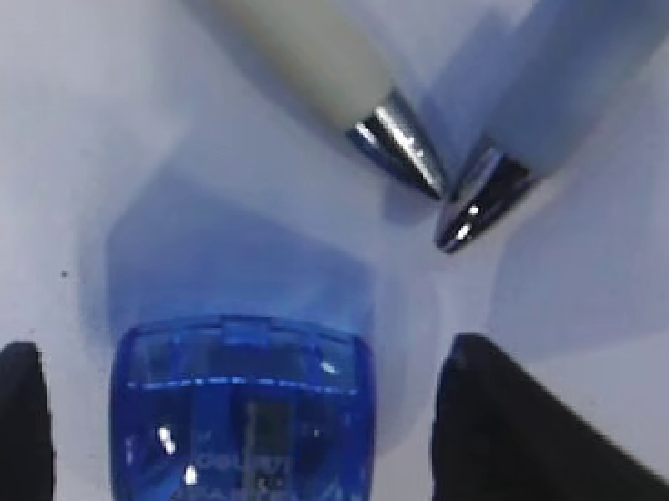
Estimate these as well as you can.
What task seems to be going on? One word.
Grasping
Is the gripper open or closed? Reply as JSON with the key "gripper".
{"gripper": "open"}
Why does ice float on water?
Ice floats because it is less dense than liquid water.
What is the distance that the fingertips are from the blue sharpener at column 237, row 458?
About 1.3 cm straight-line.
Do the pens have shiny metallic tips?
Yes, both do.
